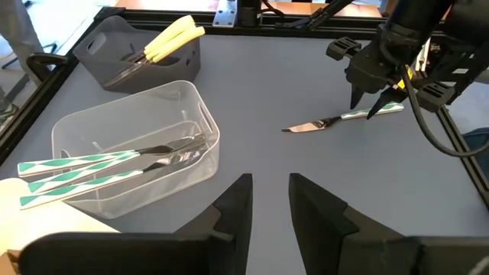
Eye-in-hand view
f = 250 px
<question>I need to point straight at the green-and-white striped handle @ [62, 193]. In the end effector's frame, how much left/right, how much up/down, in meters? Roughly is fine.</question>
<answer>left by 0.20 and down by 0.08</answer>
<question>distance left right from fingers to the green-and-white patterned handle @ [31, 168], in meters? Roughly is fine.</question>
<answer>left by 0.24</answer>
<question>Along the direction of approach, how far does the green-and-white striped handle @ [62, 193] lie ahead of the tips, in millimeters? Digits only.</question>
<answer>122</answer>
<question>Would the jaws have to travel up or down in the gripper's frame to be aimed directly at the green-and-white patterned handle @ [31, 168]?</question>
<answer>down</answer>
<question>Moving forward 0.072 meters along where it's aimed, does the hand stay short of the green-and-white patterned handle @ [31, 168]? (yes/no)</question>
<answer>Yes.</answer>
